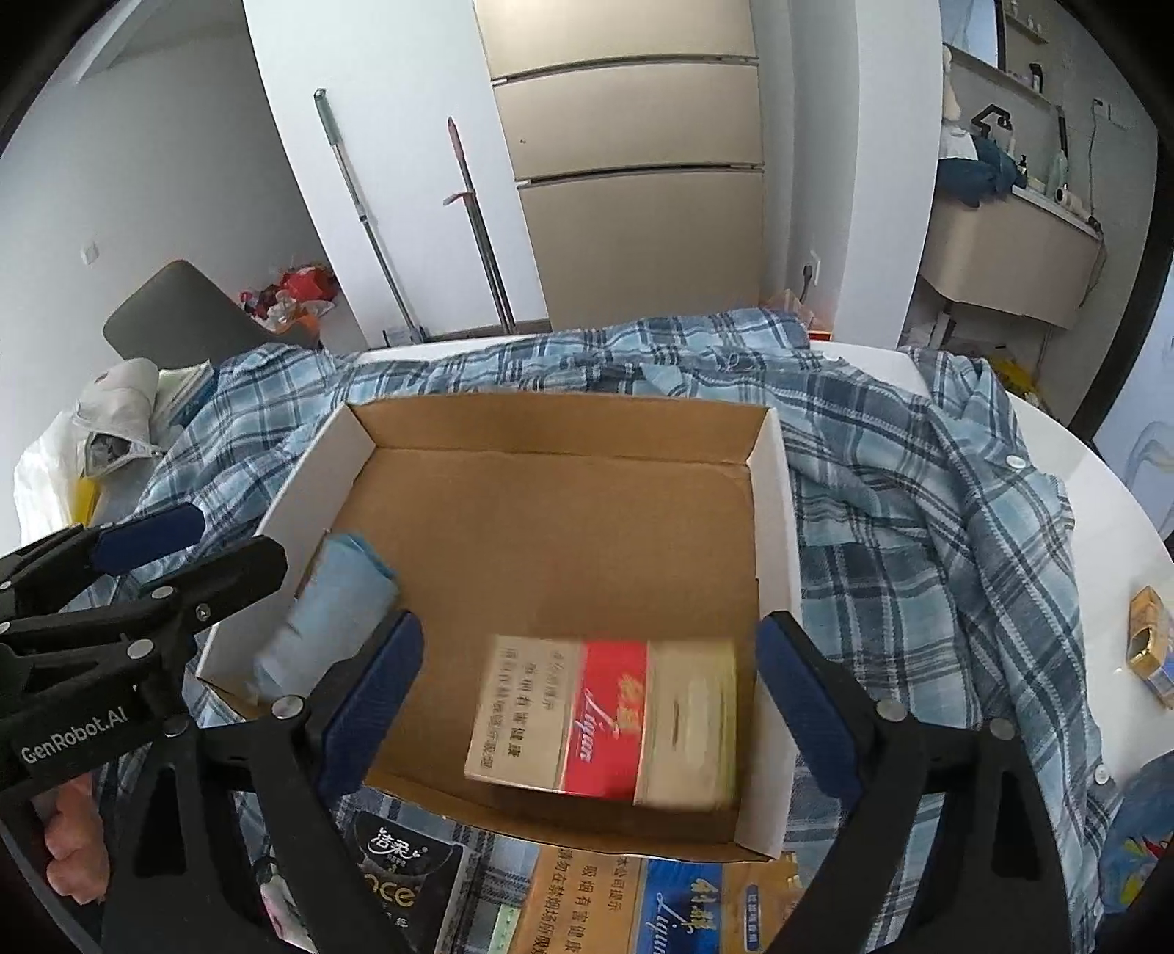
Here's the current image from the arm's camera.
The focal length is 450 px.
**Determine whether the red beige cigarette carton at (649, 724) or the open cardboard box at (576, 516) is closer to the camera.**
The red beige cigarette carton.

